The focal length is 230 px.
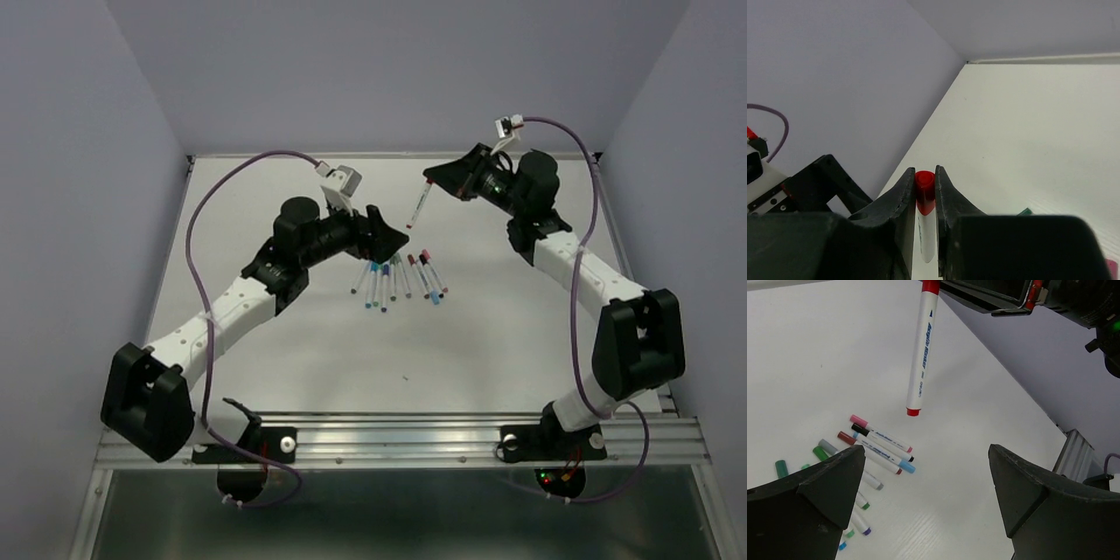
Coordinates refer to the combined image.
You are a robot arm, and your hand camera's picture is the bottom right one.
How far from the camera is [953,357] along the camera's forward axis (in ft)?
1.968

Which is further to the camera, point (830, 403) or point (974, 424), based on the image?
point (974, 424)

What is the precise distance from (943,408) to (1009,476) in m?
0.398

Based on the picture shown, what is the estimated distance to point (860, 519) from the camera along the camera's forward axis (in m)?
0.332

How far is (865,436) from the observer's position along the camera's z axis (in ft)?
1.282

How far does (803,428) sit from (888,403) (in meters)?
0.156

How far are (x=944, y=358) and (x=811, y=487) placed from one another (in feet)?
1.747

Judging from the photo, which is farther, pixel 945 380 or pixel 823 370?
pixel 945 380

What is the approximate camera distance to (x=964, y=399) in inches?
21.61

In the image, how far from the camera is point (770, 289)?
43.8cm

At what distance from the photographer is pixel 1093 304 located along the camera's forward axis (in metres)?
0.206

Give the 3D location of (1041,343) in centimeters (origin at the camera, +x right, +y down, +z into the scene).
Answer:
(29.6, -22.2, 63.3)

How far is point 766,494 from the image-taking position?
0.232 feet

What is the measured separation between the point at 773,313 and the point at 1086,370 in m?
0.729

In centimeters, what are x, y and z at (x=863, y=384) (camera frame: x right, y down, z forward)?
(-13.9, -7.6, 44.0)

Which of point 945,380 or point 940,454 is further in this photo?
point 945,380

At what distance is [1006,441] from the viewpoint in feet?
1.814

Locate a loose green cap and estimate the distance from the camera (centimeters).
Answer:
[782, 468], 31.7 centimeters
